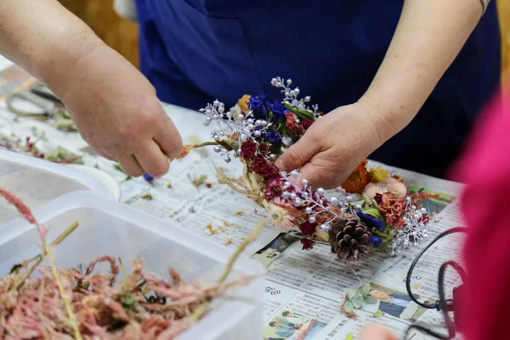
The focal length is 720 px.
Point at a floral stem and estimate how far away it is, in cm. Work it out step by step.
Pixel: (230, 266)
Endpoints: (192, 320), (262, 220)
Size in the image = sqrt((262 - 192)**2 + (320 - 220)**2) = 122 px
True size ~ 9.8 cm
Distance from the camera = focal length * true size / size in the image = 720 * 9.8 / 122 = 57.8 cm
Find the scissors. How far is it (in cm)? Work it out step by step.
Pixel: (38, 100)
Endpoints: (6, 99), (63, 107)
Size in the image = sqrt((63 - 6)**2 + (107 - 99)**2) = 58 px
True size ~ 8.9 cm
Distance from the camera = focal length * true size / size in the image = 720 * 8.9 / 58 = 110.5 cm
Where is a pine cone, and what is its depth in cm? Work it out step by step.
Pixel: (349, 239)
Endpoints: (332, 226), (367, 253)
Size in the image = sqrt((367 - 332)**2 + (253 - 226)**2) = 44 px
True size ~ 4.6 cm
Distance from the camera = focal length * true size / size in the image = 720 * 4.6 / 44 = 75.3 cm
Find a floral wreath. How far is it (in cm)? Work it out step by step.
Pixel: (300, 201)
Endpoints: (200, 109), (417, 244)
Size in the image = sqrt((417 - 200)**2 + (244 - 109)**2) = 256 px
True size ~ 27.4 cm
Distance from the camera = focal length * true size / size in the image = 720 * 27.4 / 256 = 77.1 cm
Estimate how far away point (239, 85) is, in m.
0.998
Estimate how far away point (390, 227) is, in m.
0.759
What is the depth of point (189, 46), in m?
1.021
